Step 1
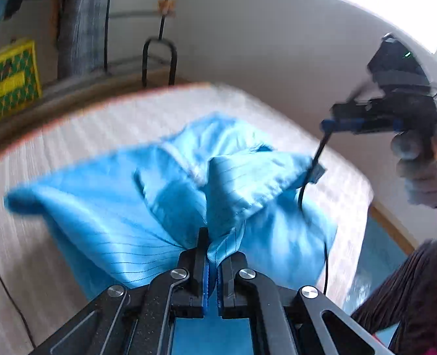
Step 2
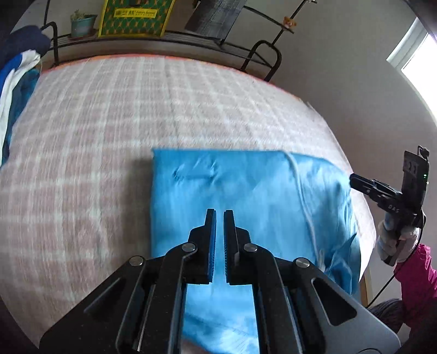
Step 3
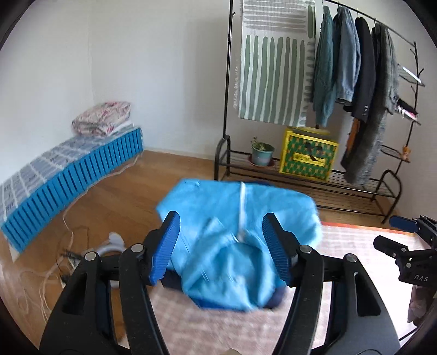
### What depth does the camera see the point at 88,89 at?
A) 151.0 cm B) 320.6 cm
A

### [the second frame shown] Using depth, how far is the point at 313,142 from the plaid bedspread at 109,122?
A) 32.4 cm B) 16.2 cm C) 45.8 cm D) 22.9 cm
C

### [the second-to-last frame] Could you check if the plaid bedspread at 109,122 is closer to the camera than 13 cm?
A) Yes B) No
B

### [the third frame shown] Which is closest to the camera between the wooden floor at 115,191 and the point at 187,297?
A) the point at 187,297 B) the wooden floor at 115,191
A

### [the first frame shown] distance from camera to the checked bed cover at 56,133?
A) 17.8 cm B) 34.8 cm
B

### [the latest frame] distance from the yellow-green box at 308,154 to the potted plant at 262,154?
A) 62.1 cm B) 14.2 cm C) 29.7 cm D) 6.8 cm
C

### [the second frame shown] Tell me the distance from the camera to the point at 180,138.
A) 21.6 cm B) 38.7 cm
A

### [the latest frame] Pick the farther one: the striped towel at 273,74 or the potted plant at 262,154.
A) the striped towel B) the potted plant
B

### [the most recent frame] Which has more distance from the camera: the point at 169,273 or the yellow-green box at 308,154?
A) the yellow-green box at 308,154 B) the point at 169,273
A

